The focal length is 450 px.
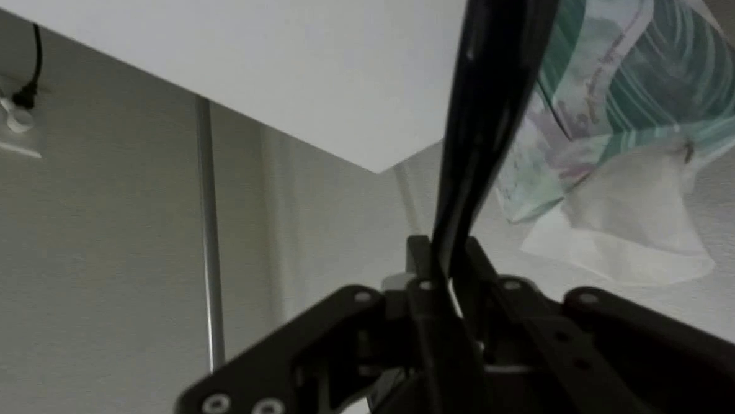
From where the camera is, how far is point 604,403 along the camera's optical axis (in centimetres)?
7.5

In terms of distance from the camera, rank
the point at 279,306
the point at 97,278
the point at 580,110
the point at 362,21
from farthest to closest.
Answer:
the point at 279,306 → the point at 97,278 → the point at 362,21 → the point at 580,110

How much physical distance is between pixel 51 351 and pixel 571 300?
0.680m

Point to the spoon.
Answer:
(494, 82)

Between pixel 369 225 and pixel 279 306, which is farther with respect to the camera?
pixel 279 306

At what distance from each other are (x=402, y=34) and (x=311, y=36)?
2.59 inches

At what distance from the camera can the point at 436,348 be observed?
3.64 inches

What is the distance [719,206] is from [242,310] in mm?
714

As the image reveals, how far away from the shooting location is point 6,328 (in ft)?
1.831

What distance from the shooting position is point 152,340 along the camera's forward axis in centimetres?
68.4

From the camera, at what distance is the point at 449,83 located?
0.387 m

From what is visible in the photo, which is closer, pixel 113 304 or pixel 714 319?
pixel 714 319

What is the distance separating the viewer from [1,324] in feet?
1.821

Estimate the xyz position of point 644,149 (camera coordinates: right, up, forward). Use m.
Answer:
(0.147, 0.031, 0.245)

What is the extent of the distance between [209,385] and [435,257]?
82 mm

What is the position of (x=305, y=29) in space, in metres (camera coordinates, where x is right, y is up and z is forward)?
(-0.042, 0.119, 0.307)

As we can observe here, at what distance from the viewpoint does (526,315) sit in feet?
0.360

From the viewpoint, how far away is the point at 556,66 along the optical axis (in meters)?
0.257
